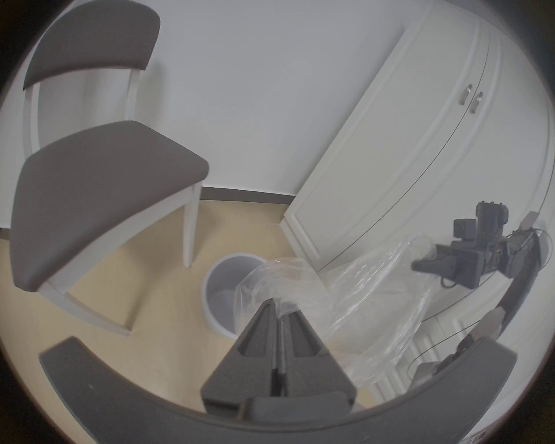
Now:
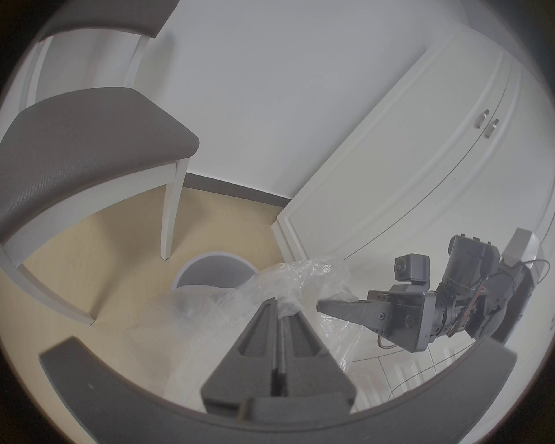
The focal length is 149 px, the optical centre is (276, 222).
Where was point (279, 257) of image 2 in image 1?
[289, 251]
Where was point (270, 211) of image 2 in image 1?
[277, 209]
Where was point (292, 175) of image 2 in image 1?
[293, 173]
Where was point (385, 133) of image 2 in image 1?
[374, 122]
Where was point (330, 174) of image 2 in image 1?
[328, 168]
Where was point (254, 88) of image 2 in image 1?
[244, 99]
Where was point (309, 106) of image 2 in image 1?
[298, 107]
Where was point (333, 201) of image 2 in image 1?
[334, 194]
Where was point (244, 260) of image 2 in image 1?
[259, 258]
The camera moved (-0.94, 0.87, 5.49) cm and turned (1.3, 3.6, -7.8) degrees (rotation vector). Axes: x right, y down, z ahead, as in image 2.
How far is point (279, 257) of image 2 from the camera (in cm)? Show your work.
In image 1: (289, 251)
Lens distortion: small
Corrected for the turn = (289, 251) rotated by (-1.3, -3.6, 7.8) degrees = (275, 255)
Parallax in x = 275 − 279 = -4 px, too small to triangulate
Depth by eye ≈ 79.8 cm
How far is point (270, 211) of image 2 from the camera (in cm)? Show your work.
In image 1: (277, 209)
Lens distortion: small
Corrected for the turn = (277, 209) rotated by (-1.3, -3.6, 7.8) degrees = (269, 212)
Parallax in x = 269 − 270 = -1 px, too small to triangulate
Depth by eye ≈ 104.1 cm
